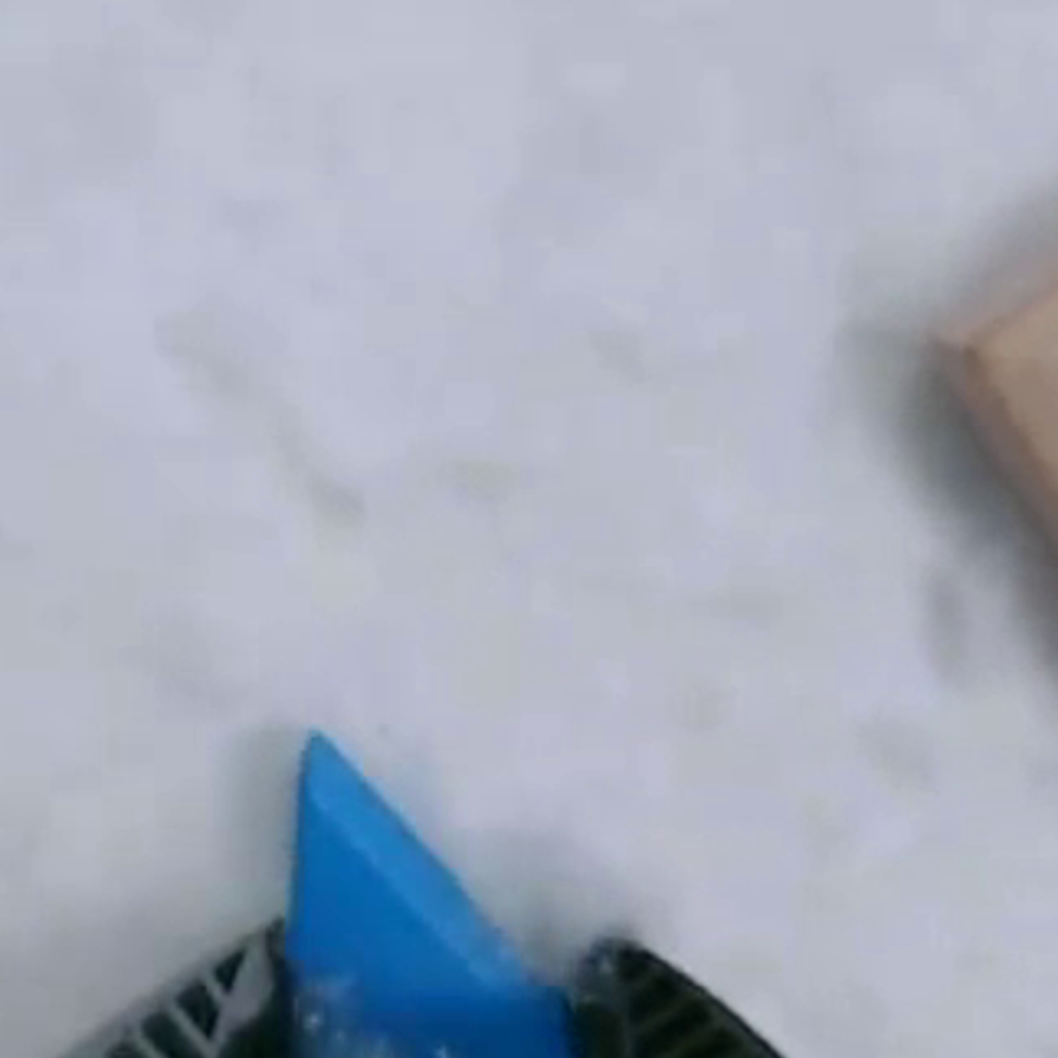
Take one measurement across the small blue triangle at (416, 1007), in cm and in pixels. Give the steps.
Physical size ≈ 2.1 cm
Endpoints: (291, 1002), (570, 1014)
Apparent size = √((570 − 291)² + (1014 − 1002)²) = 279 px
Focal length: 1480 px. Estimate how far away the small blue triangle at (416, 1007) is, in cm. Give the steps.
Distance from the camera = focal length × physical size ÷ apparent size = 1480 × 2.1 ÷ 279 = 11.1 cm
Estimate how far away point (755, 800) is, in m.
0.115
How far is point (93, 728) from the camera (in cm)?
11.5
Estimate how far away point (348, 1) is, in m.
0.096
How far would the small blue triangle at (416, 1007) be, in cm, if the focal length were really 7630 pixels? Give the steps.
Distance from the camera = focal length × physical size ÷ apparent size = 7630 × 2.1 ÷ 279 = 57.4 cm
